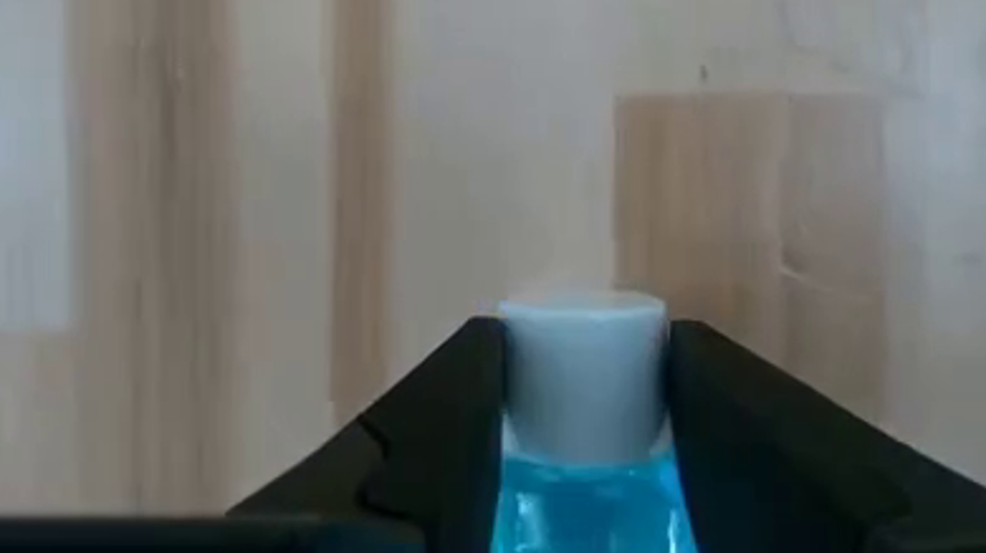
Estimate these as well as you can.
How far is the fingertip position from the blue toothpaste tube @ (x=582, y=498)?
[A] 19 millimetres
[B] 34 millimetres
[A] 19 millimetres
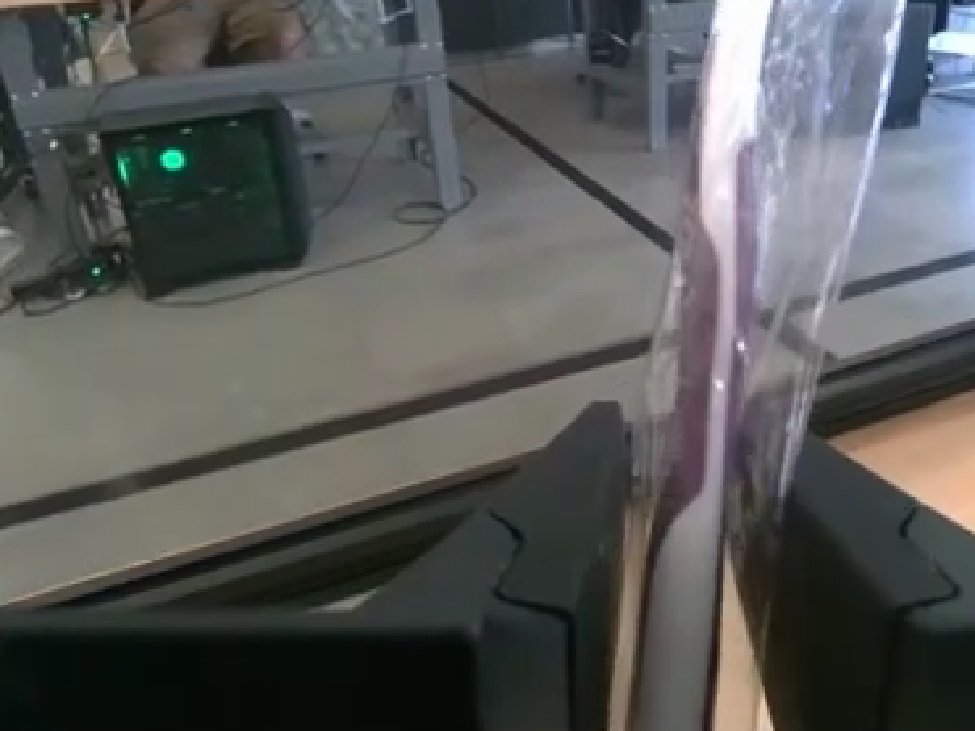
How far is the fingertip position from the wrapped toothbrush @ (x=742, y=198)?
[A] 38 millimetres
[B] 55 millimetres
[A] 38 millimetres
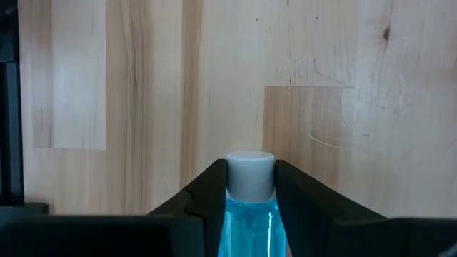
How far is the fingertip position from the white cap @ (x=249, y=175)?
14 millimetres.
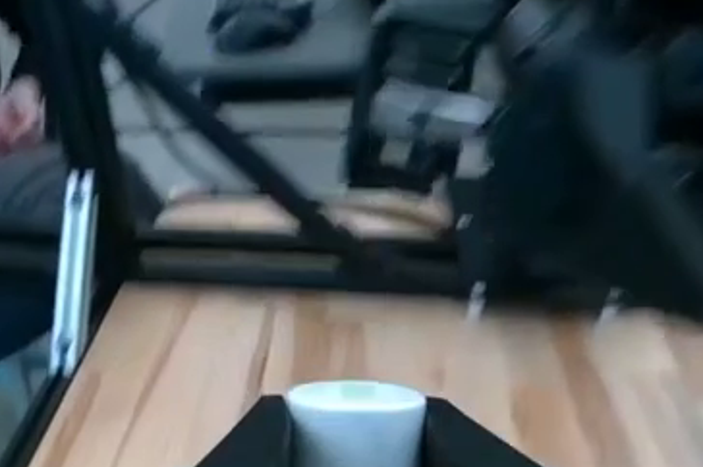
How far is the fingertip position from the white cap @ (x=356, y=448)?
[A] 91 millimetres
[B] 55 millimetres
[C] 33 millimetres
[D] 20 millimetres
[D] 20 millimetres
